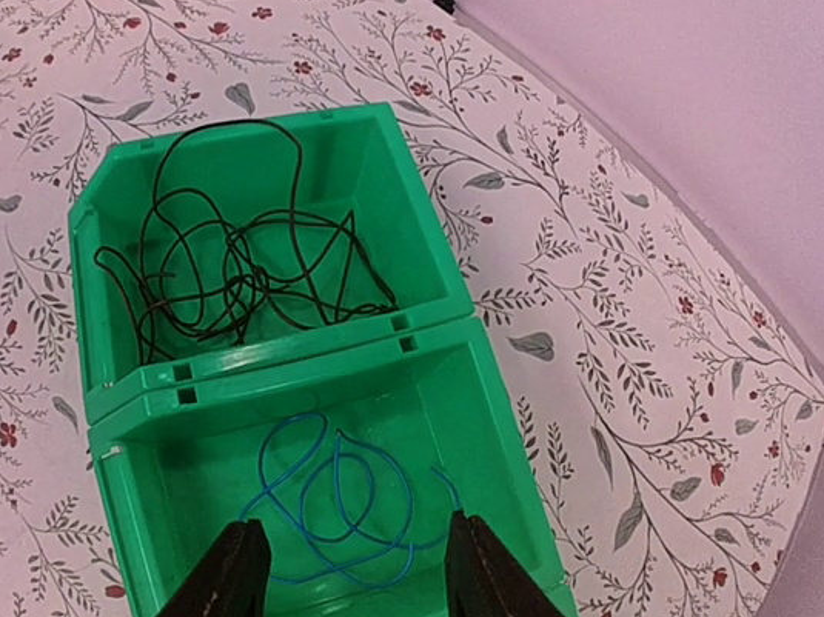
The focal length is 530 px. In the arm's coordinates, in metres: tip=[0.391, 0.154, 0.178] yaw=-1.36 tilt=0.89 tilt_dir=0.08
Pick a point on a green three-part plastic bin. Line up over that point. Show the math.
Green three-part plastic bin: pixel (171, 491)
Spot straight below the gripper: (302, 519)
Offset right in the picture ≈ -0.066 m
Offset up in the picture ≈ 0.011 m
Picture right, in the arm's axes = (cos(yaw), sin(yaw)) = (cos(-1.36), sin(-1.36)) = (0.209, -0.978)
Picture up, in the arm's axes = (-sin(yaw), cos(yaw)) = (0.978, 0.209)
Move = offset right × picture right + offset up × picture up = -0.066 × (0.209, -0.978) + 0.011 × (0.978, 0.209) = (-0.003, 0.067) m
Target = tip + move = (0.391, 0.154) + (-0.003, 0.067) = (0.388, 0.221) m
Distance to move = √((-0.003)² + 0.067²) = 0.067 m
Lined up before the move (within 0.02 m)? 0.067 ≥ 0.02, so no
